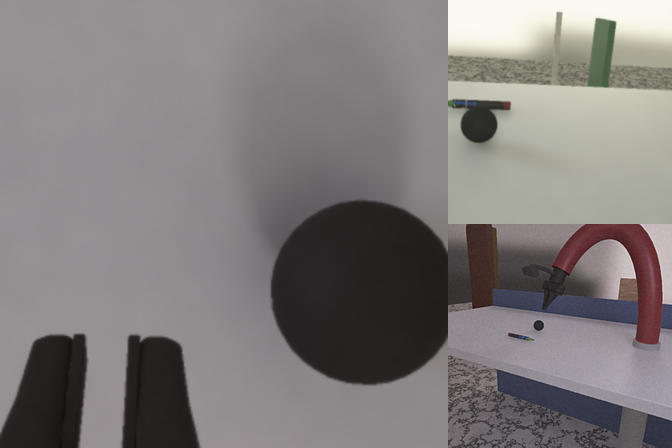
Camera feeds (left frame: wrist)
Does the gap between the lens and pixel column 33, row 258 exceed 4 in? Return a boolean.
True
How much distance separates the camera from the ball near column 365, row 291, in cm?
I'd estimate 20.1 cm.
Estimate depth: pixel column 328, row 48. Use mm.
About 223 mm.
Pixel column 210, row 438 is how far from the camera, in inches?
10.0 in from the camera.
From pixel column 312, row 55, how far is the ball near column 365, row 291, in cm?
I get 5.9 cm.
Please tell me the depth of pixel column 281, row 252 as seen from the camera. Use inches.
Depth: 8.6 in.
